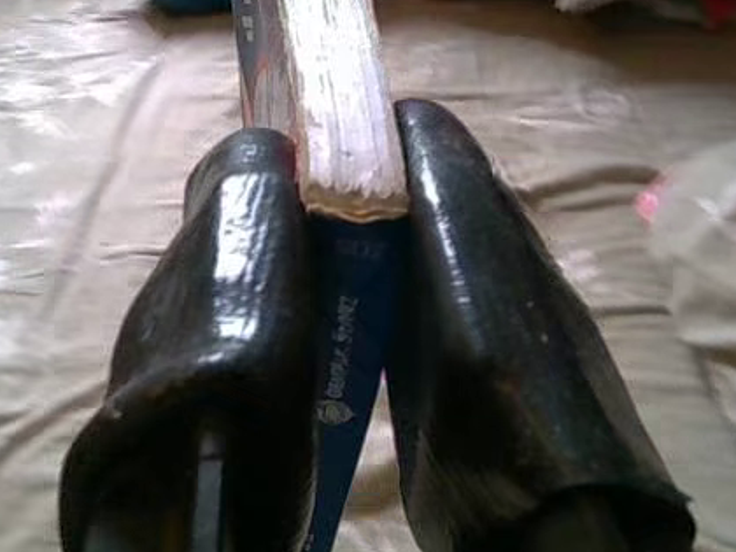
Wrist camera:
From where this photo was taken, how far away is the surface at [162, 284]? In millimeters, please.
It's 64 mm away.

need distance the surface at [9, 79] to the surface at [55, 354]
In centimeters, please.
Roughly 51.4 cm in a straight line.

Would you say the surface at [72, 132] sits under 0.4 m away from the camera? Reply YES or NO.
NO

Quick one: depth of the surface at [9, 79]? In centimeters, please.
That's 88.5 cm.

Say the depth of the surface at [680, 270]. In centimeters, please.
Somewhere near 53.9 cm.

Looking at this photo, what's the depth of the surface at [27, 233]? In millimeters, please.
It's roughly 666 mm from the lens.

